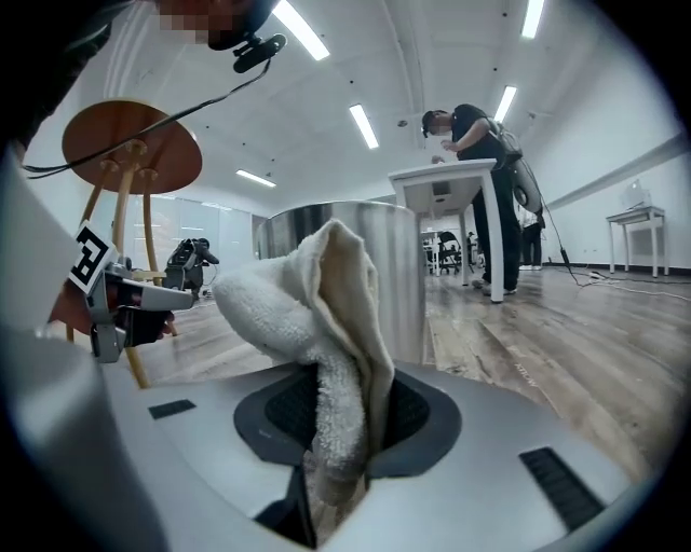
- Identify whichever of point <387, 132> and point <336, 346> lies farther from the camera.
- point <387, 132>
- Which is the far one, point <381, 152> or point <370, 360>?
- point <381, 152>
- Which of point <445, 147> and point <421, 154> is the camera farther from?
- point <421, 154>
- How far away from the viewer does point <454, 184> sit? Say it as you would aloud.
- thirty inches
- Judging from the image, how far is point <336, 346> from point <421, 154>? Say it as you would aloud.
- two hundred two inches
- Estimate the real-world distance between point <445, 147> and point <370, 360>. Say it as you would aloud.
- fifty-six inches
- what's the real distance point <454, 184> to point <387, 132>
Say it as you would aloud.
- one hundred forty-two inches
